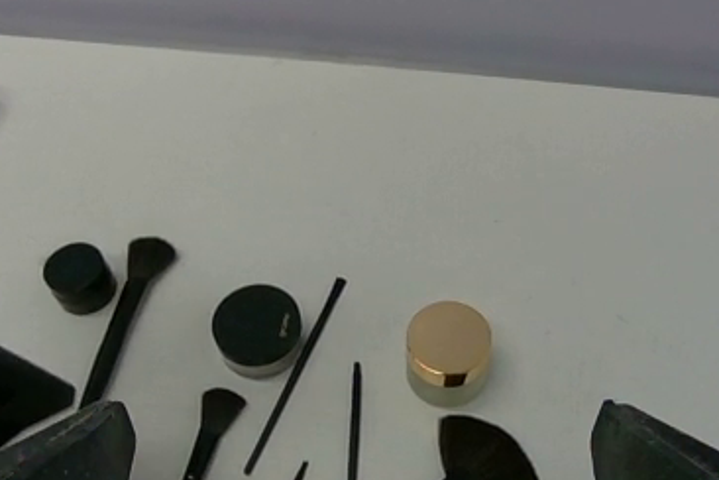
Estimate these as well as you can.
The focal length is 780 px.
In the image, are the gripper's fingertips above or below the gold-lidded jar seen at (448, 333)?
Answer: Below.
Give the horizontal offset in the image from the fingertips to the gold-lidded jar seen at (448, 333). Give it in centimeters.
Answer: 5.7 cm to the right.
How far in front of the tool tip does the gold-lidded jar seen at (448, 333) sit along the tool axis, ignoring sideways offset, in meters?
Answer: 0.234 m.
